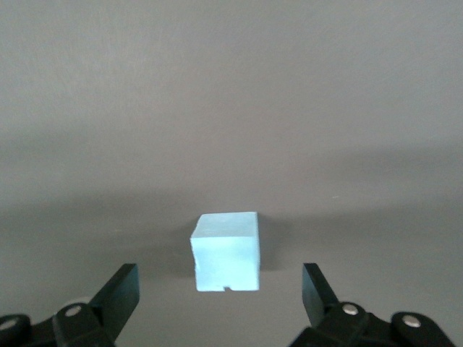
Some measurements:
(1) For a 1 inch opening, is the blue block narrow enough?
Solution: No.
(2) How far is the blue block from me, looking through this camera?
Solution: About 10.3 inches.
